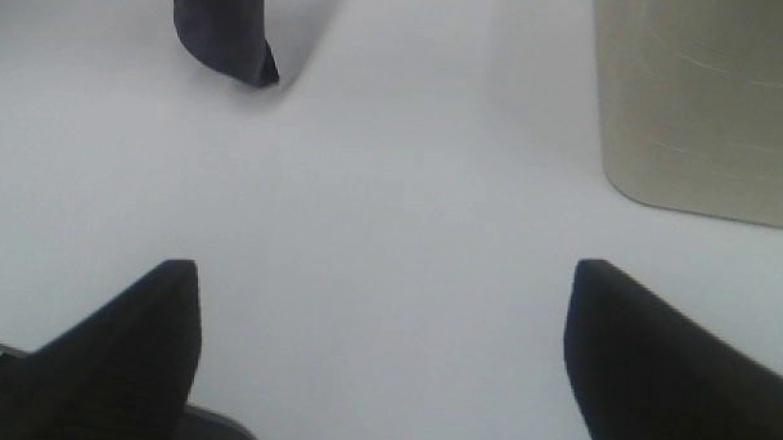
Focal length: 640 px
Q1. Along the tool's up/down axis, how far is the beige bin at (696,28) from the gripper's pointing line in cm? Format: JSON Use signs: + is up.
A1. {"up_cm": 0.6}

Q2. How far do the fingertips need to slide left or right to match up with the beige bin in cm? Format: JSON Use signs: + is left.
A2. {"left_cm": -16.6}

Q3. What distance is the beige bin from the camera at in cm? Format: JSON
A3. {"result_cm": 33.4}

